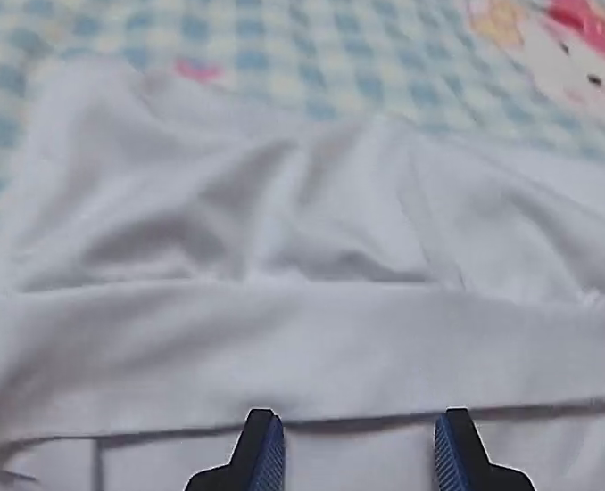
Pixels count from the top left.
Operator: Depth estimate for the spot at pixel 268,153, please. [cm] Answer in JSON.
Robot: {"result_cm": 14.8}
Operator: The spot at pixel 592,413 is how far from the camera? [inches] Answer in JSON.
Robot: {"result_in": 5.7}
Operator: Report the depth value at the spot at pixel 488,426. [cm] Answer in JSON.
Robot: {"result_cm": 13.7}
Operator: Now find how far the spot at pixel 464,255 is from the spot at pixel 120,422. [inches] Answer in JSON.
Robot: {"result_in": 4.2}
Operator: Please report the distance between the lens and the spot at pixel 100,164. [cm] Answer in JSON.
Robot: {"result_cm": 13.7}
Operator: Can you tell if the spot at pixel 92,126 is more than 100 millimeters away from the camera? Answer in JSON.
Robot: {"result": true}
